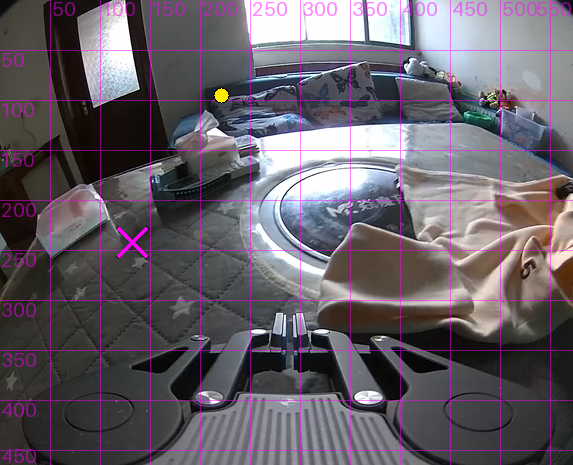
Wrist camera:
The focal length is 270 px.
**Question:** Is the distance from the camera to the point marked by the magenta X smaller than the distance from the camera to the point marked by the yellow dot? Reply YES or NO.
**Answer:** YES

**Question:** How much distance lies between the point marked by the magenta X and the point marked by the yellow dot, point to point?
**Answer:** 1768 millimetres

